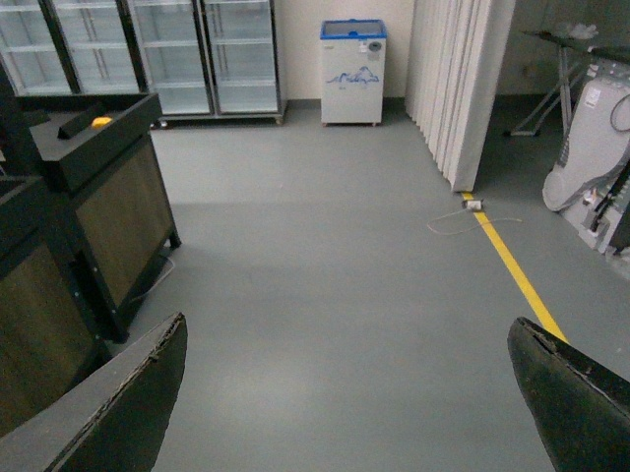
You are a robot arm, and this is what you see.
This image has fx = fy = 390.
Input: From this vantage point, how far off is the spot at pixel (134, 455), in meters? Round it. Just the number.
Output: 0.08
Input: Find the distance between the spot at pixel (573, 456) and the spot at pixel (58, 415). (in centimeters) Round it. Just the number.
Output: 10
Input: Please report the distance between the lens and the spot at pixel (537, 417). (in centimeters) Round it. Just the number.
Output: 9
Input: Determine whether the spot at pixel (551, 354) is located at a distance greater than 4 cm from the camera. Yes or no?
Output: Yes
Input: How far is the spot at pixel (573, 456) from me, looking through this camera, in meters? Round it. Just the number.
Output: 0.08
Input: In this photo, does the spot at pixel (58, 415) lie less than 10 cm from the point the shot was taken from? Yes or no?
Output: Yes
